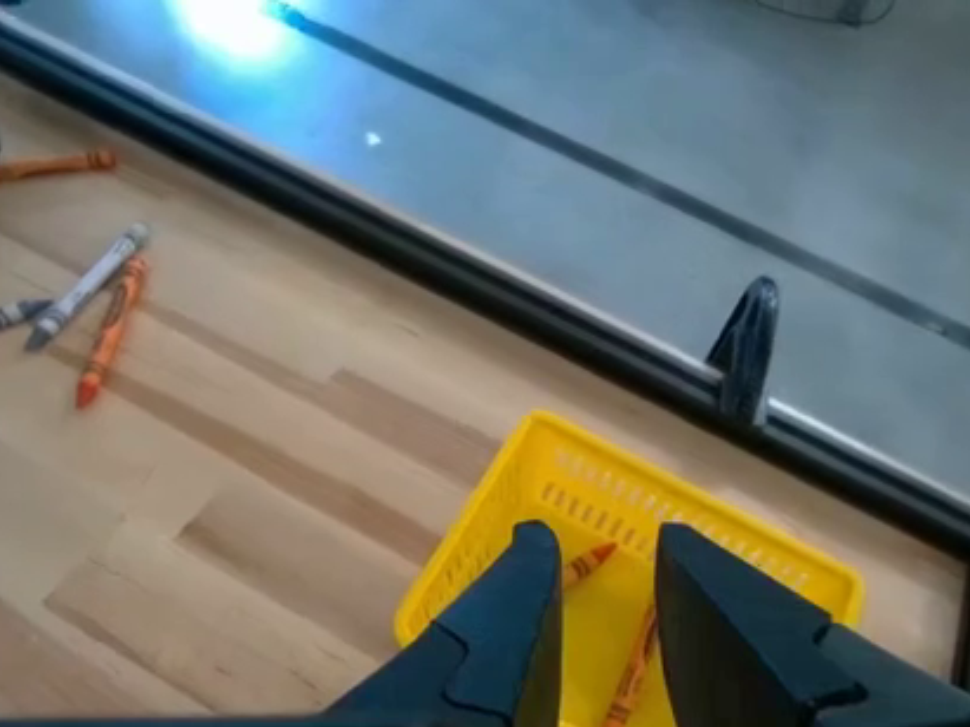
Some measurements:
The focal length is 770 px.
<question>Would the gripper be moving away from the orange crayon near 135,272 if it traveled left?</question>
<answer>no</answer>
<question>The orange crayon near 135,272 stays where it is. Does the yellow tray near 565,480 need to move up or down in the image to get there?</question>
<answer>up</answer>
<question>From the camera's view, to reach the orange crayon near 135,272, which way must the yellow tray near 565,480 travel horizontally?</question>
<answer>left</answer>
